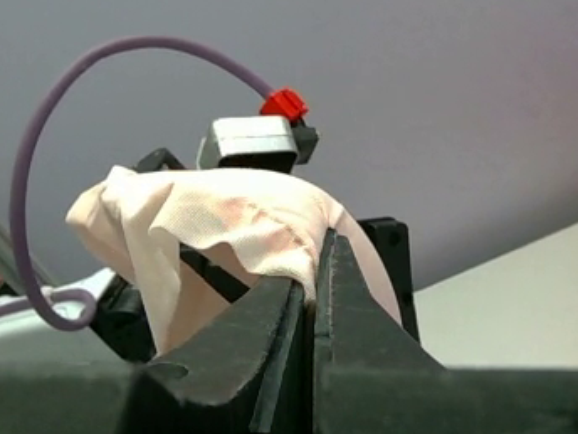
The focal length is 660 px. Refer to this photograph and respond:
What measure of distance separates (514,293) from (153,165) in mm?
522

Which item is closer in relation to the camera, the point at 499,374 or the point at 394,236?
the point at 499,374

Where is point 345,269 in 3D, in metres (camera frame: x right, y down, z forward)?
(0.010, 0.009, 0.119)

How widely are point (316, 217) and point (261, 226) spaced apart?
0.01 metres

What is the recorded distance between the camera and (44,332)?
52.4cm

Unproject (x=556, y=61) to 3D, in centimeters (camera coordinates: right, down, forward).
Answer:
(30.8, -17.8, 72.6)

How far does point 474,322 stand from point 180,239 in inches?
26.42

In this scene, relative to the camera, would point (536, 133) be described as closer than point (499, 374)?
No

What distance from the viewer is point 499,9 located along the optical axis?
0.69 meters

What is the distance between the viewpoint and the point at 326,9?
680mm

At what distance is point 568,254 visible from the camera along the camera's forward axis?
2.538 ft

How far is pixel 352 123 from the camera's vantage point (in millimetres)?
753

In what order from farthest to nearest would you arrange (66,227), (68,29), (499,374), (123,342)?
(66,227) > (68,29) > (123,342) > (499,374)

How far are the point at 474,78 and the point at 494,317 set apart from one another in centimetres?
27.6

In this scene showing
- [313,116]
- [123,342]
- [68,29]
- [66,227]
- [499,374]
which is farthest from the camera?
[66,227]

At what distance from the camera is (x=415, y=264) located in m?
0.87

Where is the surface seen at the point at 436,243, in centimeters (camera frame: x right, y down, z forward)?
(19.1, 3.3, 85.2)

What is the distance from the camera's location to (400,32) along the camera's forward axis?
0.70 m

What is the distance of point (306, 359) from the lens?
0.268ft

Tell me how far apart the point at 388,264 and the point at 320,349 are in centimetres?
27.4

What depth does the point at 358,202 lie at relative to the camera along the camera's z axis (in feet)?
2.66

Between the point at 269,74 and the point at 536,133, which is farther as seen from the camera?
the point at 536,133

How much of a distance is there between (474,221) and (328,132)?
0.765ft
